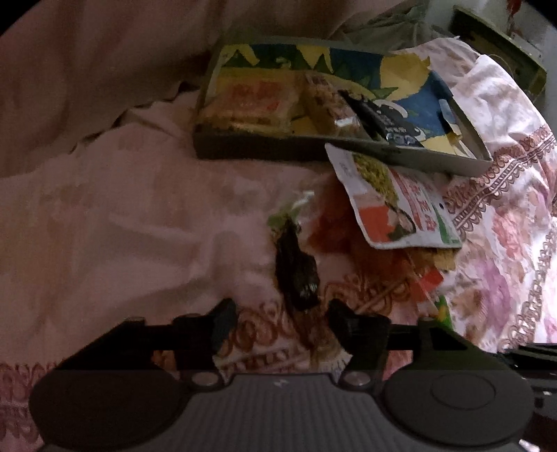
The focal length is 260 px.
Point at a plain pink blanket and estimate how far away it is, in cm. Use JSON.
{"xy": [104, 87], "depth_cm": 23.2}
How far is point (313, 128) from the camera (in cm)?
25.3
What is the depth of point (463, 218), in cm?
24.7
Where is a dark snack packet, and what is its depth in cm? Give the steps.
Pixel: (296, 271)
Edge pixels: (283, 296), (318, 289)
Span in pixels = sqrt((318 - 283)^2 + (296 - 289)^2) = 36 px
Real span ≈ 2.3 cm
Distance = focal length * real span / span in pixels = 260 * 2.3 / 36 = 16.6 cm
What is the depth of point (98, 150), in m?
0.198
